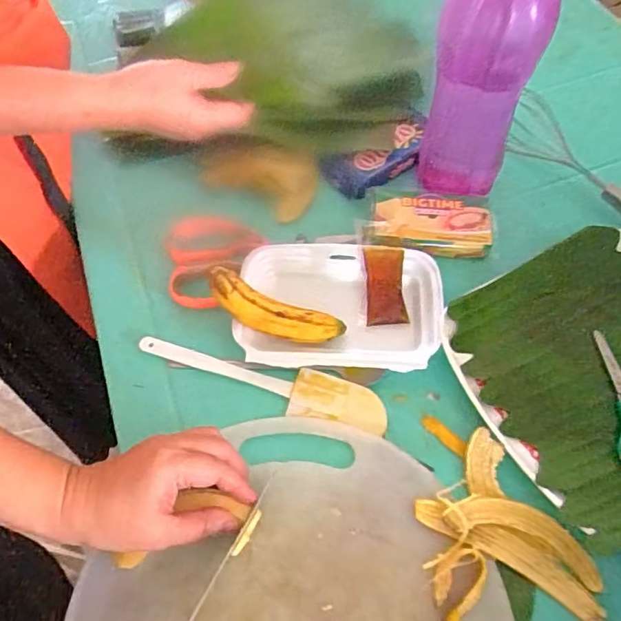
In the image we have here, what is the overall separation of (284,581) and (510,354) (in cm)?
26.2

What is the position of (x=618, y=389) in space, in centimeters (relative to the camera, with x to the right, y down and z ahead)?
(26.0, 6.6, 44.2)

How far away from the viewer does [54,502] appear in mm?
329

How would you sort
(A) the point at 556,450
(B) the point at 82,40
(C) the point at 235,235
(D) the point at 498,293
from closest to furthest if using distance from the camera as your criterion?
(A) the point at 556,450 < (D) the point at 498,293 < (C) the point at 235,235 < (B) the point at 82,40

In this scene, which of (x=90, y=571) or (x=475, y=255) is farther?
(x=475, y=255)

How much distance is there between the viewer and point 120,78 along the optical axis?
40.6cm

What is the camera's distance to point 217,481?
1.201ft

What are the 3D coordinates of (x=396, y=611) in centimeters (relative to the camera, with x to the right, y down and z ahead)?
(5.9, 20.7, 36.0)

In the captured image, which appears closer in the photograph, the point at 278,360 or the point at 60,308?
the point at 278,360

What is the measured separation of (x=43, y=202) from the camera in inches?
21.63

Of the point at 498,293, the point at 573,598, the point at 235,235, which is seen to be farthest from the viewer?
the point at 235,235

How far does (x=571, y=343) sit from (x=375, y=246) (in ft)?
0.65

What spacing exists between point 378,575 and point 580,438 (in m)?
0.20

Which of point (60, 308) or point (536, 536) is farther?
point (60, 308)

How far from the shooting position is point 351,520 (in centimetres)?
39.4

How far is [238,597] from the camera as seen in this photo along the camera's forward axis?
36.6 centimetres

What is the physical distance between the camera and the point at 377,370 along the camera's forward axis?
1.492ft

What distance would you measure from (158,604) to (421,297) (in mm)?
328

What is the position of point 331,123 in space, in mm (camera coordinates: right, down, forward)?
(24, -217, 608)

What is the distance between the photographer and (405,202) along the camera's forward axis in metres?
0.53

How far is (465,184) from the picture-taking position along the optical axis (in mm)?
577

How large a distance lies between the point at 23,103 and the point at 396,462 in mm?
399

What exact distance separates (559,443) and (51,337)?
0.59 metres
